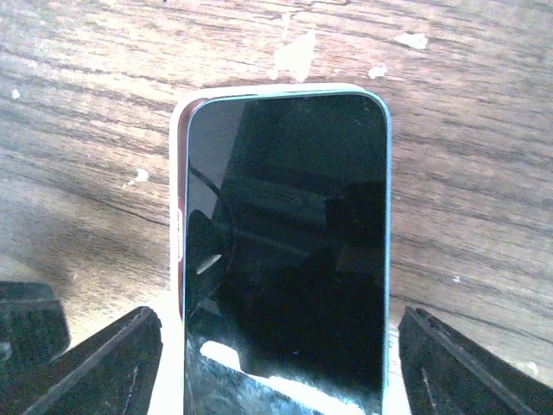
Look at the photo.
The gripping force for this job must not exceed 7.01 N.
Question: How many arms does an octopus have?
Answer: Eight arms

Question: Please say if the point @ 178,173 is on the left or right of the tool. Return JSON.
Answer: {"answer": "left"}

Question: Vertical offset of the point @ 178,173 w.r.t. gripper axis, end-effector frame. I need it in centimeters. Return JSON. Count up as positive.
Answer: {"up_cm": 2.8}

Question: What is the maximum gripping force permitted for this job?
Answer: 7.01 N

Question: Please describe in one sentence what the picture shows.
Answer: A glossy, dark-faced rectangular object with pale edges rests on a worn wooden surface between two dark gripper fingers.

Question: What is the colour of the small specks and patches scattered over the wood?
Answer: White

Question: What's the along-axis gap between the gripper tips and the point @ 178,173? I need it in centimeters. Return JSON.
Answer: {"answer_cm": 5.4}

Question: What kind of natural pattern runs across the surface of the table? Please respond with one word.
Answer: Woodgrain

